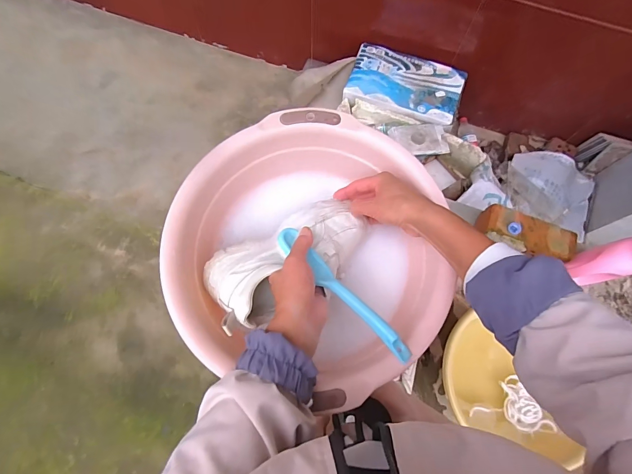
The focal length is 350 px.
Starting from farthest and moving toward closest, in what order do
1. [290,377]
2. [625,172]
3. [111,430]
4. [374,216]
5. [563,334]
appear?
[625,172], [111,430], [374,216], [290,377], [563,334]

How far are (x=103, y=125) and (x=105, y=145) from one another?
0.127 meters

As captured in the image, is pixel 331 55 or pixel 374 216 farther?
pixel 331 55

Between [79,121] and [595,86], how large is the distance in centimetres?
226.2

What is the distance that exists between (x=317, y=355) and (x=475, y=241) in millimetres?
254

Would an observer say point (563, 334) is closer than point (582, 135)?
Yes

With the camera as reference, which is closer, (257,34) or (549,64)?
(549,64)

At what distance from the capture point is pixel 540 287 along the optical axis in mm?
315

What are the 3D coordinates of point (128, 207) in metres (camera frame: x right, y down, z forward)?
(-0.723, -0.112, 1.351)

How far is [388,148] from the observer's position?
0.481 metres

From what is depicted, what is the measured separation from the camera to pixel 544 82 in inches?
56.18

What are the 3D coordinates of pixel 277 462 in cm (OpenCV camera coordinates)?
(-2.7, 16.0, 24.8)

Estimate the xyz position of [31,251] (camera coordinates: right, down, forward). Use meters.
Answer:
(-1.119, 0.058, 1.373)

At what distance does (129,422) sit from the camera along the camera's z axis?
1.165 meters

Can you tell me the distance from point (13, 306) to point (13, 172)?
67.7cm

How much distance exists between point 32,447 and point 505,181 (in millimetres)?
1929

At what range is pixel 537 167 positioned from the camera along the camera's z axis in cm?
145.0

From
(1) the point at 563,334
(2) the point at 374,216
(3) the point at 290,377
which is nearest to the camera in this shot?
(1) the point at 563,334

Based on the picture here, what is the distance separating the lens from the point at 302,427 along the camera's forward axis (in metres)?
0.333

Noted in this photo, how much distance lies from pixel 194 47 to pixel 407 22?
1082 mm

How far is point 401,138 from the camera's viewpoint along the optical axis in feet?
3.877

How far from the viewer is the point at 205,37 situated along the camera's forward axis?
5.868 ft

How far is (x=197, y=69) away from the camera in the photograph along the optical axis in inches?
70.28
